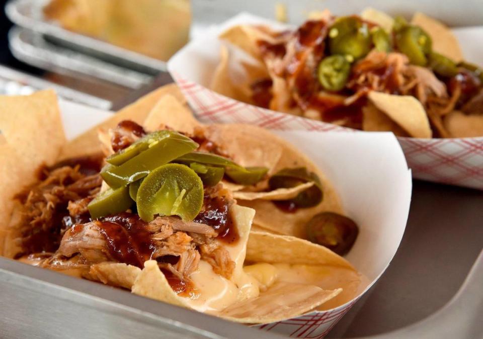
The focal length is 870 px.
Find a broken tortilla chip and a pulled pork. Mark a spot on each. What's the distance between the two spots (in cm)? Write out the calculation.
Broken tortilla chip: at (282, 306), depth ~ 28.3 cm
Pulled pork: at (124, 229), depth ~ 29.3 cm
Difference across the image ~ 5.8 cm
Depth difference = 29.3 - 28.3 = 1.0 cm
Total distance = sqrt(difference across the image**2 + depth difference**2) = sqrt(5.8**2 + 1.0**2) = 5.9 cm
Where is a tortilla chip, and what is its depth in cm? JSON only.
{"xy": [275, 161], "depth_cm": 36.3}
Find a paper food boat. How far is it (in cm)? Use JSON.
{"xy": [356, 191], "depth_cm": 35.7}
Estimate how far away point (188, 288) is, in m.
0.29
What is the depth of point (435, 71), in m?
0.41
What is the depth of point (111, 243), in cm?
29.1
